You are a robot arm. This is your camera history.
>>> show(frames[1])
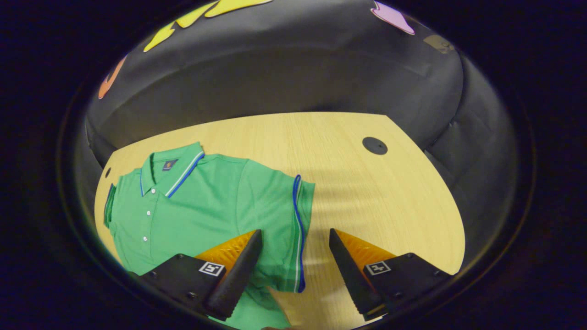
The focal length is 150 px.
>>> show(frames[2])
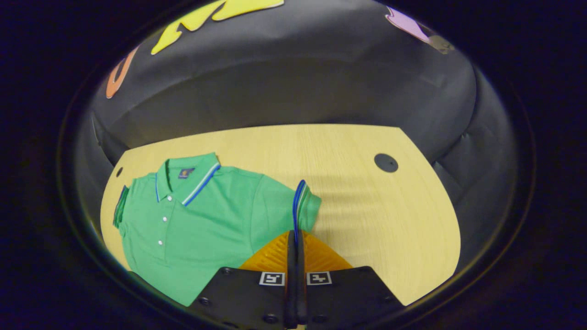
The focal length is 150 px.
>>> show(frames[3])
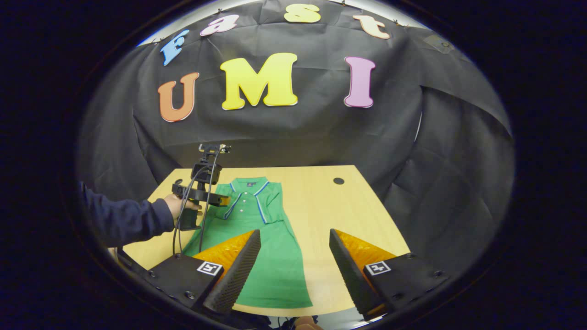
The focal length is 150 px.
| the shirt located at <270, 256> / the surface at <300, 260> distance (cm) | 8 |
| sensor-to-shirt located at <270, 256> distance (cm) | 34 |
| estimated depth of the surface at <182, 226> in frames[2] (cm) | 16 |
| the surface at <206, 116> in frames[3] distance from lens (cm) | 60 |
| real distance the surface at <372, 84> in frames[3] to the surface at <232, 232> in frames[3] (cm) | 92 |
